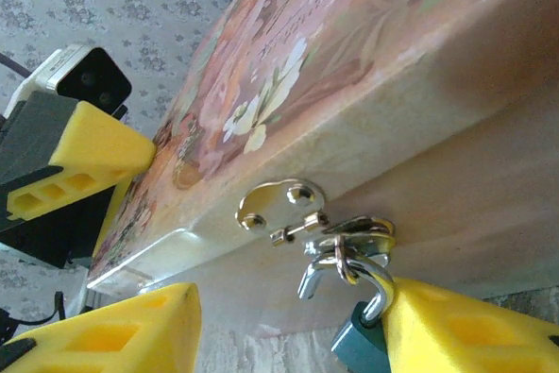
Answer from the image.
In this picture, the padlock at pixel <360, 347> is left of the gripper or right?

Right

Exercise: find the lateral displacement from the fingertips to the small silvery hasp at pixel <280, 201>. I need it in centimeters.

0.2 cm to the left

In the picture from the camera on the wrist, what's the up/down difference between the padlock at pixel <360, 347> and the gripper's direction line in centimeters?

0.7 cm down

